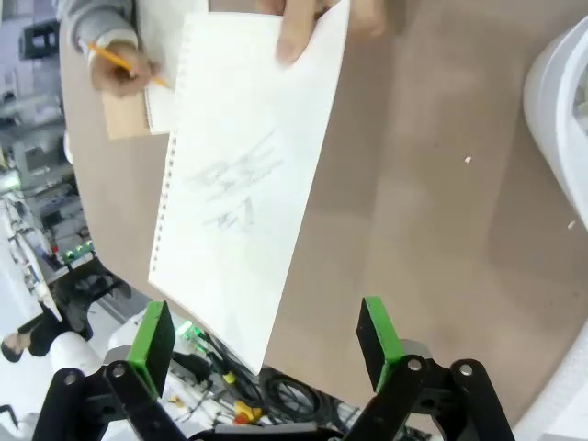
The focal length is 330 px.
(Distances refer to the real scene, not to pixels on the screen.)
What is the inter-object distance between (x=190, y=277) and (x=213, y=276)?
2.3 cm

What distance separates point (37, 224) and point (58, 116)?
990 millimetres

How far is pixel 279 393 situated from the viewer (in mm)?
808

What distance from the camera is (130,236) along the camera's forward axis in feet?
1.985

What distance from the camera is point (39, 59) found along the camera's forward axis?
1.799 m

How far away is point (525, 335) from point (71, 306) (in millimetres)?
3182

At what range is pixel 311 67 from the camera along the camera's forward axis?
0.576ft

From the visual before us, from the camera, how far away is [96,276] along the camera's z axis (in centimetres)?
290.5

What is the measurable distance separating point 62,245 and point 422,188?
3386 millimetres

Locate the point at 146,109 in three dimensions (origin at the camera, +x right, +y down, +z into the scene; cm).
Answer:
(-21.2, -16.9, 42.7)

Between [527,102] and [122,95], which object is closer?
[527,102]

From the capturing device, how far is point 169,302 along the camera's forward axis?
24.58 inches

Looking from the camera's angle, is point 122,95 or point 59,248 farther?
point 59,248

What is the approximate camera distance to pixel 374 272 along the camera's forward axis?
34.1 cm

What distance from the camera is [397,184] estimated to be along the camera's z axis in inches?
11.43

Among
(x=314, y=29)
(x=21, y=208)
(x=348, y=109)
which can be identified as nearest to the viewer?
(x=314, y=29)

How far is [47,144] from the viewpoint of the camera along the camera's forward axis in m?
2.005

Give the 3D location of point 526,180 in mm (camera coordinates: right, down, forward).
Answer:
(189, -38, 224)

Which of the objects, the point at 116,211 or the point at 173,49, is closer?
the point at 173,49

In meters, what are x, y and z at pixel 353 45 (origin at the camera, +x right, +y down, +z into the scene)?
(0.051, -0.157, 0.257)

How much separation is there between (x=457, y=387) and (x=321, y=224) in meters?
0.276

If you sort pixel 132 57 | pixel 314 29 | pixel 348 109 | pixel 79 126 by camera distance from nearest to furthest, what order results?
pixel 314 29 < pixel 348 109 < pixel 132 57 < pixel 79 126

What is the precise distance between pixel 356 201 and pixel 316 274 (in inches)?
4.25
